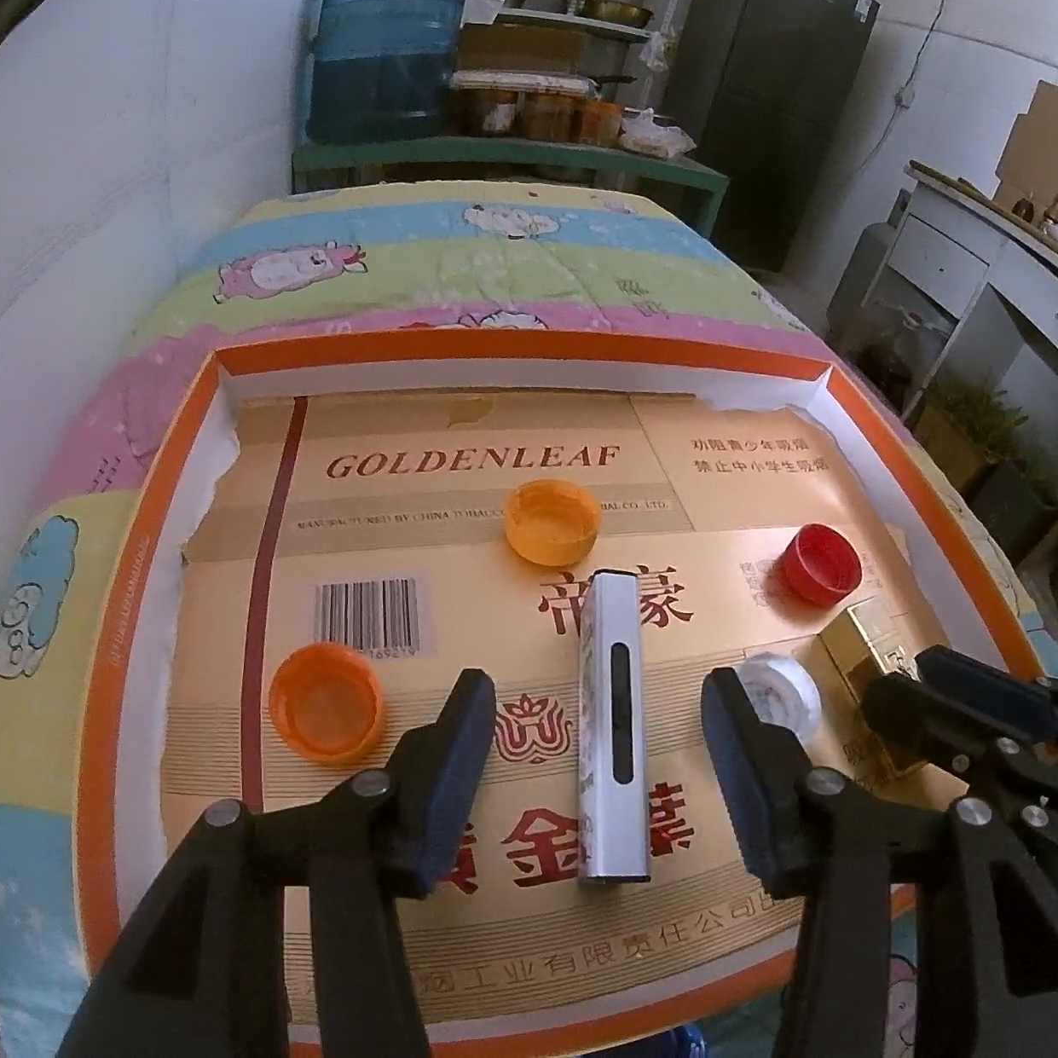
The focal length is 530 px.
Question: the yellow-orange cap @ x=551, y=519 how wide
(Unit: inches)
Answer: 1.2 inches

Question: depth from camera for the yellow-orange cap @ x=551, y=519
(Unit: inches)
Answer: 6.7 inches

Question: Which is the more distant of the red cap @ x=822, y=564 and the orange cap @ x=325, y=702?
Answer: The red cap

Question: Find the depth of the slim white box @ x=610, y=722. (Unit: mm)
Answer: 114 millimetres

